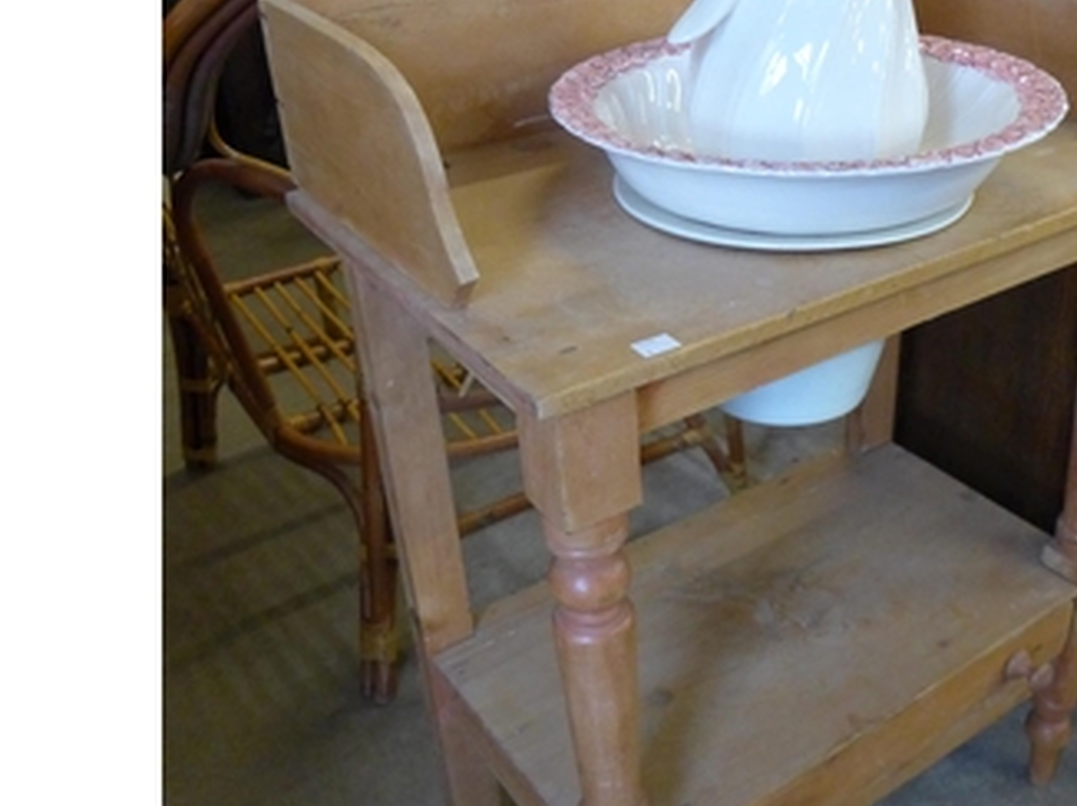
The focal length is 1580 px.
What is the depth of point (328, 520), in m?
1.966
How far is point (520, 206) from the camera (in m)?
1.097
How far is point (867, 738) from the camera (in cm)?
125.1
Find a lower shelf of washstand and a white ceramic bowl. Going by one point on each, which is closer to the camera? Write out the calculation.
Lower shelf of washstand: pixel (781, 659), depth: about 131.5 cm
White ceramic bowl: pixel (804, 189), depth: about 97.6 cm
Comparison: 97.6 < 131.5
Closer: white ceramic bowl
